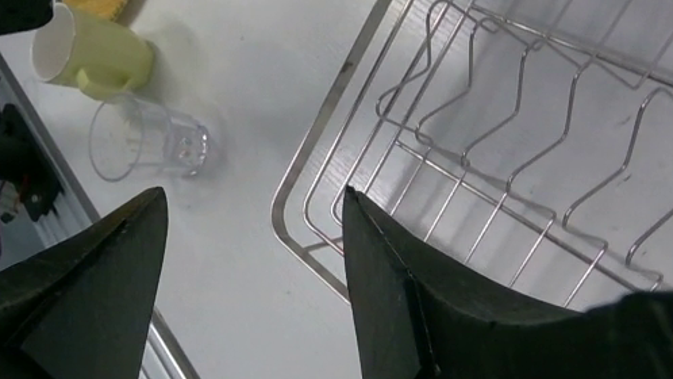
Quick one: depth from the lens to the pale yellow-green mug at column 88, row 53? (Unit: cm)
53 cm.
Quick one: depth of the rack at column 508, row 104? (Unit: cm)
37 cm.
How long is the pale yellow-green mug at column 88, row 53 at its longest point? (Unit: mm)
124 mm.
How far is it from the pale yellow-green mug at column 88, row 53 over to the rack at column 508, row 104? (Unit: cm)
39 cm.
